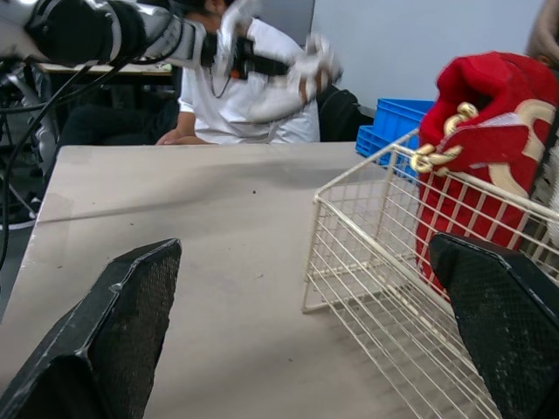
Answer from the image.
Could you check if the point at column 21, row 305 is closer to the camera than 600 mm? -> Yes
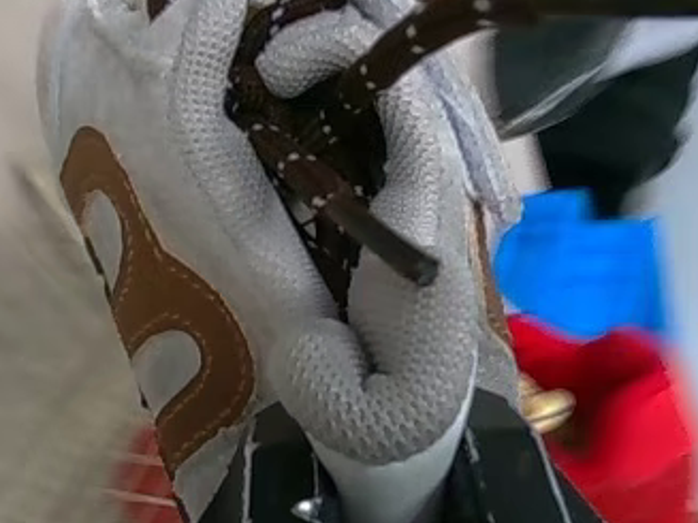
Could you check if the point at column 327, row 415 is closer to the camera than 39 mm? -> No
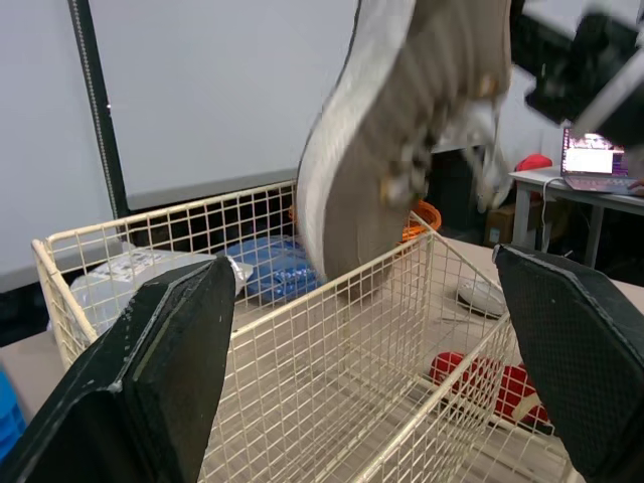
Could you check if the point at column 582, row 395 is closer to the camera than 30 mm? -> No
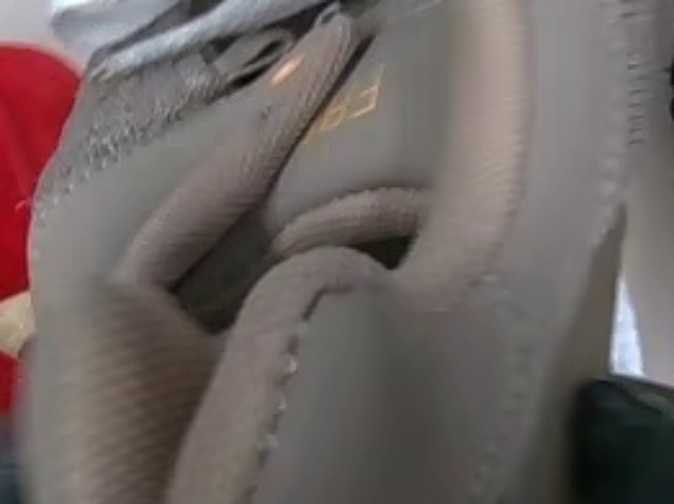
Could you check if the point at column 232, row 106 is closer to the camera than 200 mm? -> Yes
